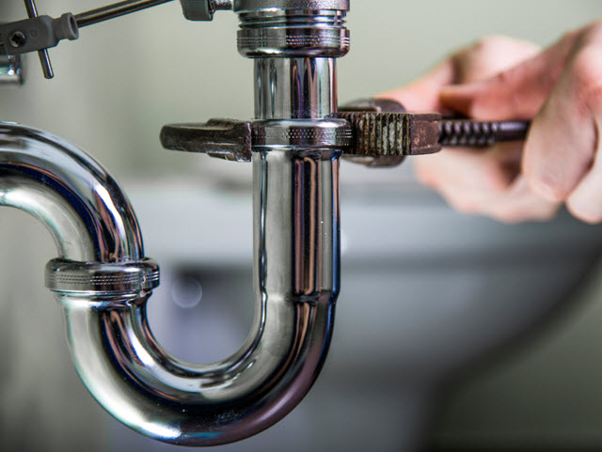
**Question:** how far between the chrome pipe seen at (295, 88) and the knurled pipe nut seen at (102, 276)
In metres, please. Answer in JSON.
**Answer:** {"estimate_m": 0.108}

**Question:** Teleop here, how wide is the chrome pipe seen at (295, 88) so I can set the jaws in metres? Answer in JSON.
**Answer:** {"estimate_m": 0.032}

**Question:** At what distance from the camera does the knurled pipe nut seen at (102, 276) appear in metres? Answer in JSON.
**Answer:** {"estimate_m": 0.447}

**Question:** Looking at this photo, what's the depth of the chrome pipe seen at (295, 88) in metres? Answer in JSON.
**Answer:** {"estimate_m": 0.443}

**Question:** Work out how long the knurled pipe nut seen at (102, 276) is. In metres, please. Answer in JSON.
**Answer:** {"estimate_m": 0.045}

